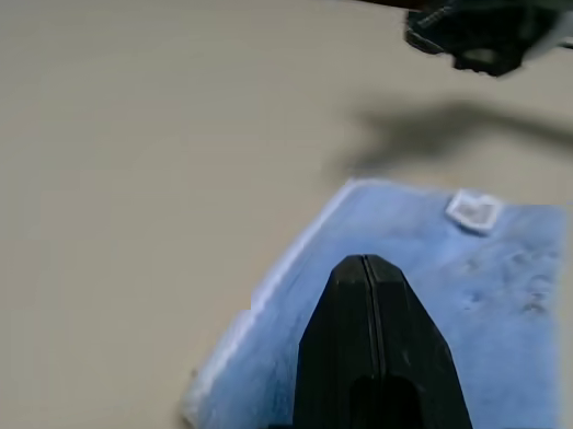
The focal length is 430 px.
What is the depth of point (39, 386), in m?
0.150
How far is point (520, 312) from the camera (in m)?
0.193
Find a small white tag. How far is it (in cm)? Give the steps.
Location: (476, 211)
Edges: (452, 199), (495, 220)
Apparent size = √((495 - 452)² + (220 - 199)²) = 48 px
True size ≈ 2.6 cm
Depth = focal length × true size / apparent size = 430 × 2.6 / 48 = 23.3 cm
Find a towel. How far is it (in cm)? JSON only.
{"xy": [485, 287], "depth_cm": 20.0}
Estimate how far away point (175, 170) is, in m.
0.248
